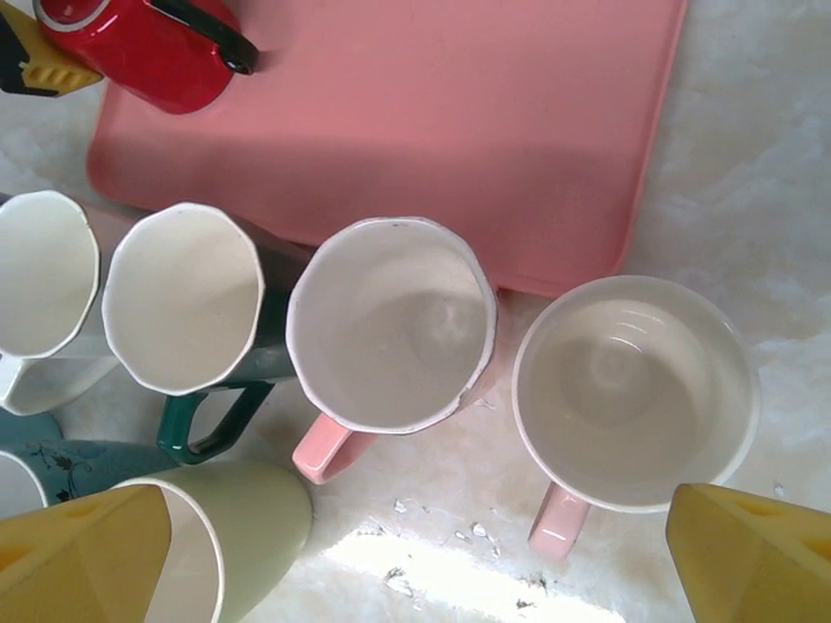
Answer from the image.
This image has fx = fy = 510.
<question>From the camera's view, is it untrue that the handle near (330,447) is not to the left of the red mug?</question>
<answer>no</answer>
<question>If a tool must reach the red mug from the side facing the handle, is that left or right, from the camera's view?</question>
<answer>right</answer>
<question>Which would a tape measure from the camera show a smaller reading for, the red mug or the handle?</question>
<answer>the handle</answer>
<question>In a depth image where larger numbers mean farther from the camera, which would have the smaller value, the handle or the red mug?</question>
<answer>the handle</answer>
